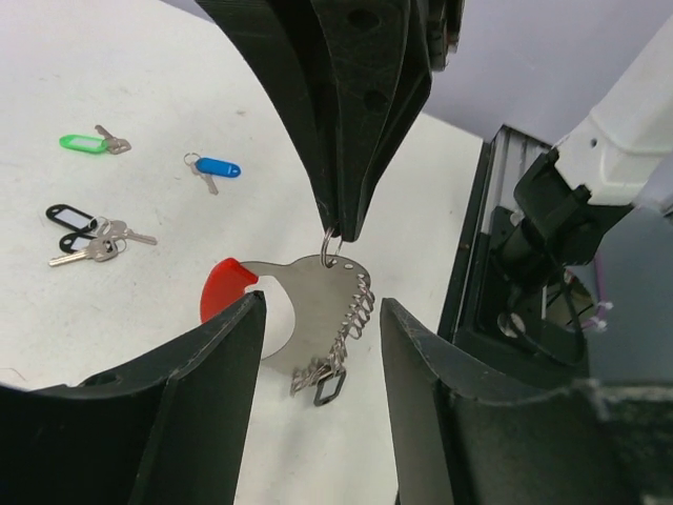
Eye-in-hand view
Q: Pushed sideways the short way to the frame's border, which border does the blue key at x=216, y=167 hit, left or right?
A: left
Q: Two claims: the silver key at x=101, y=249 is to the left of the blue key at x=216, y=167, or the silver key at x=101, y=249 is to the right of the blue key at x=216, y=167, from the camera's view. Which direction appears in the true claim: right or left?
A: left
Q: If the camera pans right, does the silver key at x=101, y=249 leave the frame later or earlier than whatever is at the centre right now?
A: earlier
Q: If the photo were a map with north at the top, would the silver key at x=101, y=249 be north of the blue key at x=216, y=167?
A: no
